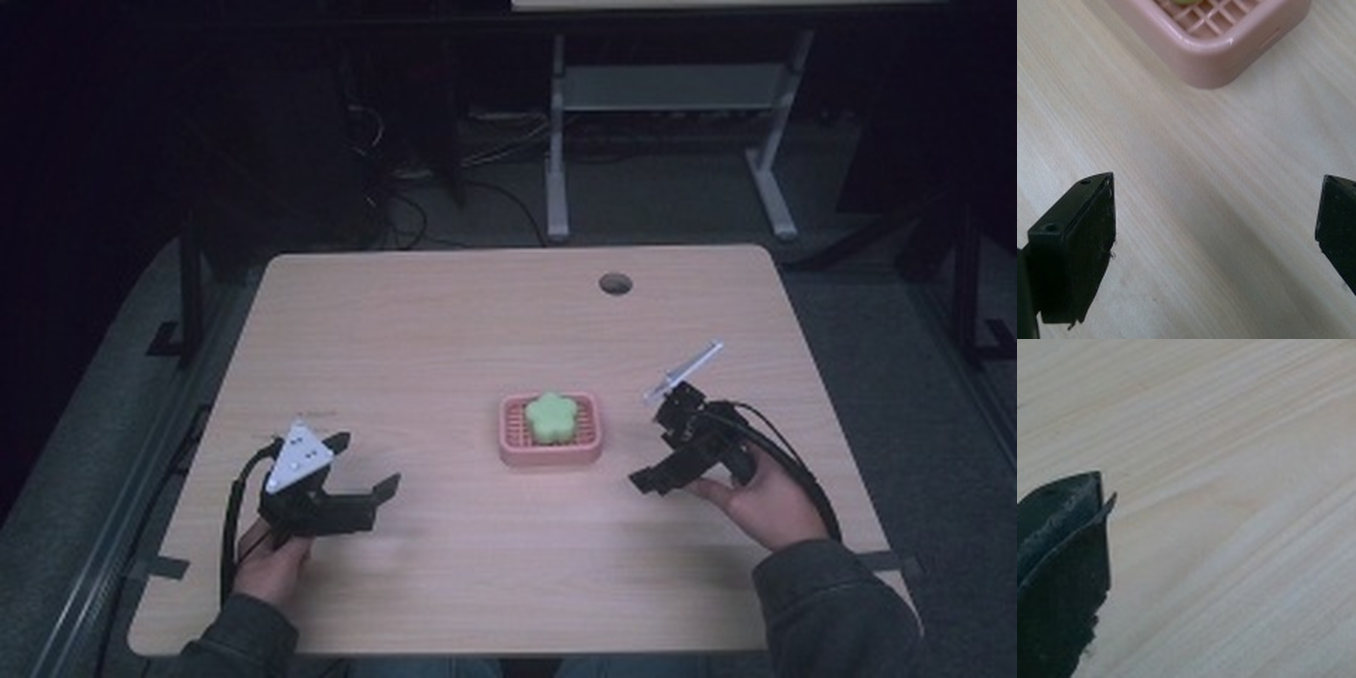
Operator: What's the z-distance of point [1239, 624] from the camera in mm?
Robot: That's 163 mm.
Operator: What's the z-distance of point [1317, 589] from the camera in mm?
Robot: That's 165 mm.
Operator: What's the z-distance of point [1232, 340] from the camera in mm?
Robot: That's 252 mm.
